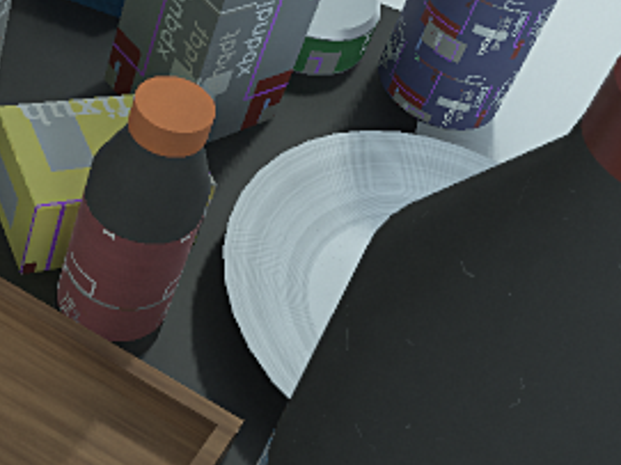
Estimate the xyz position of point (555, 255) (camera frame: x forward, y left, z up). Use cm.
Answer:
(26.2, -5.2, -0.5)

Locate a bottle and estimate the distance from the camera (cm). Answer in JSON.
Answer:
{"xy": [138, 216], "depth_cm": 48.4}

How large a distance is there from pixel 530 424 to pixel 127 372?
28.3 cm

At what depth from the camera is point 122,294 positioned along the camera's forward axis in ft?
1.694

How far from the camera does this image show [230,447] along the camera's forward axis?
53.7 centimetres

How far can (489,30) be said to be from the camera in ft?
2.157

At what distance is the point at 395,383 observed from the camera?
11.07 inches

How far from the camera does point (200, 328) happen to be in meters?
0.575

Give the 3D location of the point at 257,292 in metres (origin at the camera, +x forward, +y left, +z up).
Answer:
(0.577, 0.023, -0.026)

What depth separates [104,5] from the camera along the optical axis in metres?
0.695

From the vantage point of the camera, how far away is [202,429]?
1.732 feet

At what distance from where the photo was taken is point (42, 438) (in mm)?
515

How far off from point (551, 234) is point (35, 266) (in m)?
0.348
